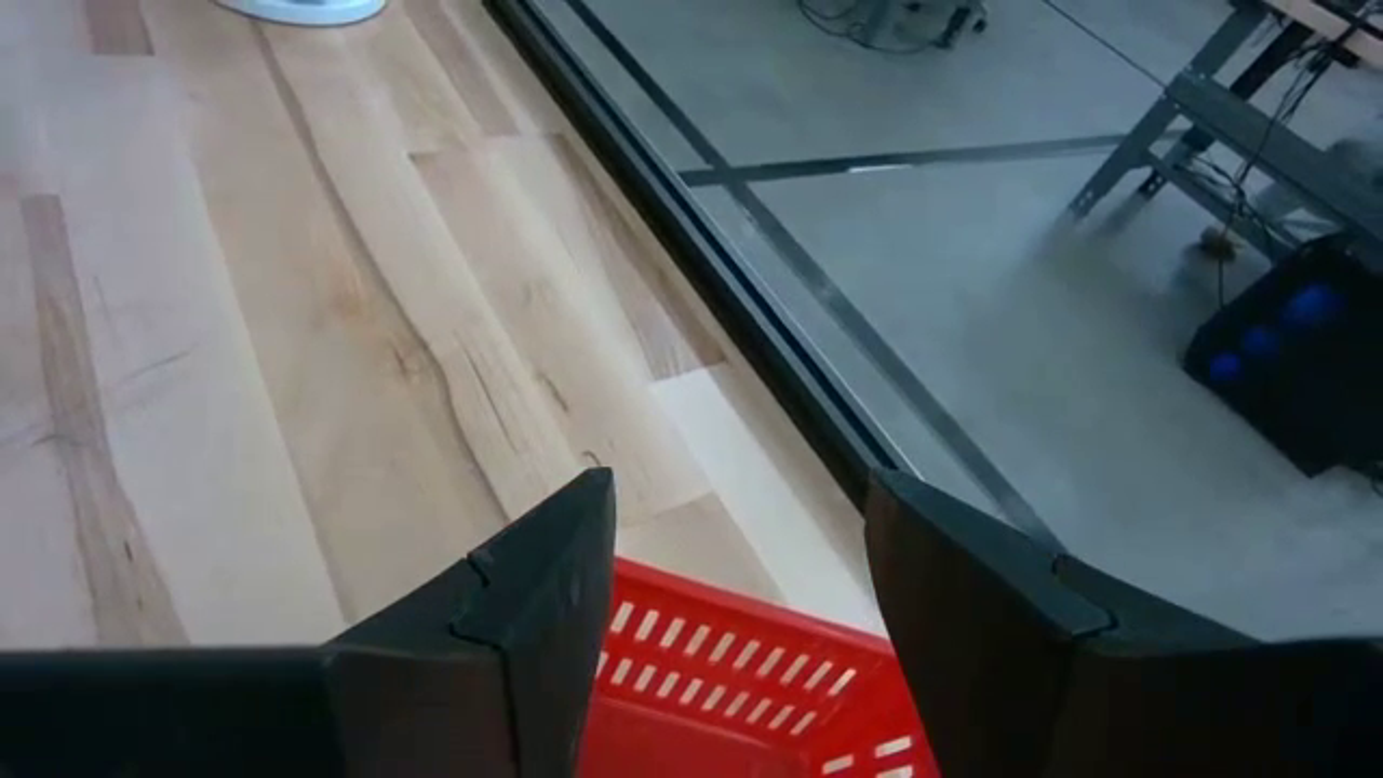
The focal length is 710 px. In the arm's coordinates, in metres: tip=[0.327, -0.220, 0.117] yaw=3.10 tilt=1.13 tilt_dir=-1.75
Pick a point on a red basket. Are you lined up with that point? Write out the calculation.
Red basket: at (746, 690)
Going straight down, the gripper lands at: (606, 739)
Error right in the image ≈ 0.035 m
Error up in the image ≈ 0.010 m
Image right, in the arm's axes = (cos(yaw), sin(yaw)) = (cos(3.10), sin(3.10)) = (-0.999, 0.042)
Image up, in the arm's axes = (-sin(yaw), cos(yaw)) = (-0.042, -0.999)
Move = error right × image right + error up × image up = 0.035 × (-0.999, 0.042) + 0.010 × (-0.042, -0.999) = (-0.035, -0.009) m
New position = tip + move = (0.327, -0.220) + (-0.035, -0.009) = (0.292, -0.229) m
Distance to move = √((-0.035)² + (-0.009)²) = 0.036 m
Lined up (within 0.02 m)? 0.036 ≥ 0.02, so no
